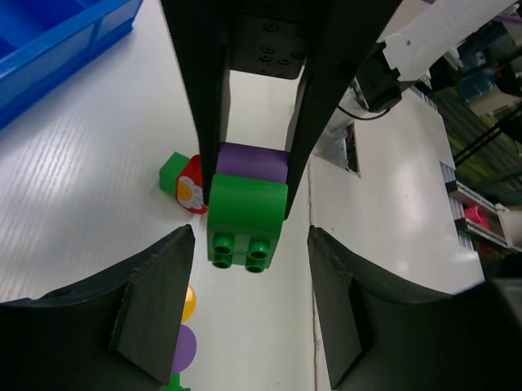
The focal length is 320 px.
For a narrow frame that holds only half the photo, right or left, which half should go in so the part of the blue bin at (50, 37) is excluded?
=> Right.
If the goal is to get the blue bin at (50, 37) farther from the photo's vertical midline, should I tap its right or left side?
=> Right.
